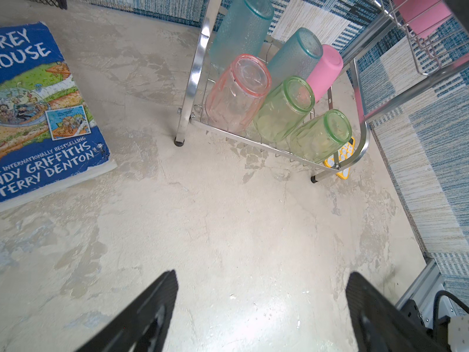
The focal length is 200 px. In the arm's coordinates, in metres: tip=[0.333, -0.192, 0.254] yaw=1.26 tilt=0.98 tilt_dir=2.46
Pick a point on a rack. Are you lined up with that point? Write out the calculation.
Rack: pixel (200, 52)
Spot straight below the gripper: (181, 271)
Offset right in the image ≈ -0.035 m (as if seen from straight overhead; perspective puts the point's pixel right of the landing spot)
Offset up in the image ≈ 0.225 m
Image right, in the arm's axes = (cos(yaw), sin(yaw)) = (cos(1.26), sin(1.26)) = (0.306, 0.952)
Image up, in the arm's axes = (-sin(yaw), cos(yaw)) = (-0.952, 0.306)
Move = offset right × image right + offset up × image up = -0.035 × (0.306, 0.952) + 0.225 × (-0.952, 0.306) = (-0.225, 0.036) m
Target = tip + move = (0.333, -0.192) + (-0.225, 0.036) = (0.108, -0.156) m
Distance to move = √((-0.225)² + 0.036²) = 0.228 m
Lined up (within 0.02 m)? 0.228 ≥ 0.02, so no
